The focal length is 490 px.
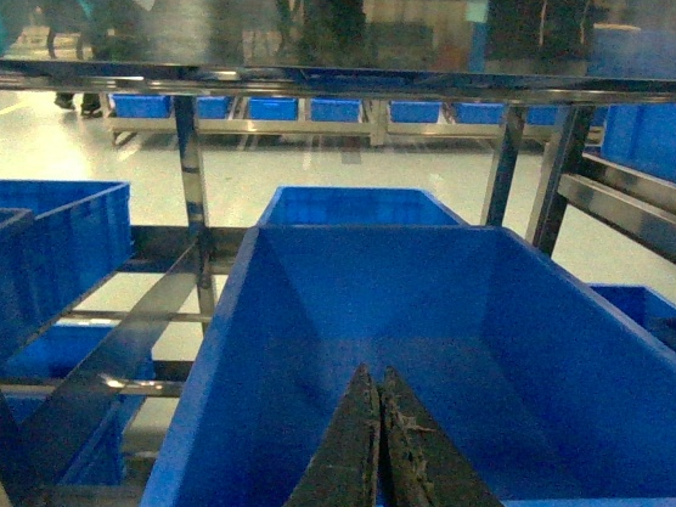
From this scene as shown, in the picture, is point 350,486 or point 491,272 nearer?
point 350,486

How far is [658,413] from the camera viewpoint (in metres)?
0.35

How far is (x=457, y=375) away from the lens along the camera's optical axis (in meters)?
0.62

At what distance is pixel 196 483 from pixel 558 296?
1.296 feet

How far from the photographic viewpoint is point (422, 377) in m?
0.61

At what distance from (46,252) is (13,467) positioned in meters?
0.40

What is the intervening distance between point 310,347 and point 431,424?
0.60 m

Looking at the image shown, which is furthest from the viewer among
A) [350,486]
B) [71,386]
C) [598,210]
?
[598,210]

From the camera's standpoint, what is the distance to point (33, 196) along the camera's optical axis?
103.5 centimetres

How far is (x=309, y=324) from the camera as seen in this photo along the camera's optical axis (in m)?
0.68

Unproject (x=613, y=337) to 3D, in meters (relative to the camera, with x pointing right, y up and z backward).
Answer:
(0.230, -0.070, -0.406)

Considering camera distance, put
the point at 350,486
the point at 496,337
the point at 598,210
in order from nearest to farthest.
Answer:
the point at 350,486, the point at 496,337, the point at 598,210

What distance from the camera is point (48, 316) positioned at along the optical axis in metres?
0.72

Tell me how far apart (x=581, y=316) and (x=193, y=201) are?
0.78m

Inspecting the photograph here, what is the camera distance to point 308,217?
1.05 metres

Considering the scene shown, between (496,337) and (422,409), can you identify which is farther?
(496,337)

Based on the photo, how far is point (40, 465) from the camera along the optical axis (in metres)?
0.44

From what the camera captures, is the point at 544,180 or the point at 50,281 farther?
the point at 544,180

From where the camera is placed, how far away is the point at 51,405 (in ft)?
1.55

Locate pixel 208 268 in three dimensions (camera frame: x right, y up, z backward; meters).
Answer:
(-0.288, -0.033, -1.078)

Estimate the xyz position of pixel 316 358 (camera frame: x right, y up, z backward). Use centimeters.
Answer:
(-2.8, -14.0, -64.5)

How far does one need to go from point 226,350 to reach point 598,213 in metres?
0.75

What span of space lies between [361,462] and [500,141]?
100.4 cm
